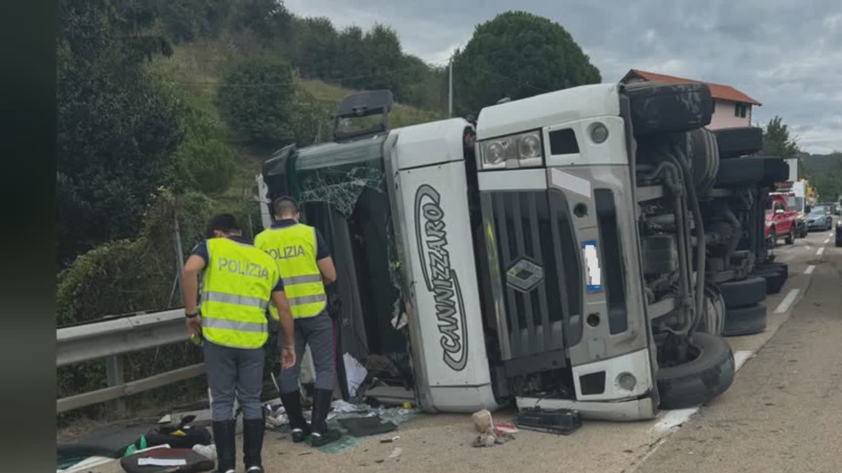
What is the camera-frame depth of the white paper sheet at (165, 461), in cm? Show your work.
Edge pixels: (137, 460), (186, 463)
Actual size across the view ≈ 29.5 cm
Size in the image = √((186 − 137)² + (463 − 460)²) = 49 px
Focal length ≈ 730 px
Depth = focal length × actual size ÷ size in the image = 730 × 29.5 ÷ 49 = 439.5 cm
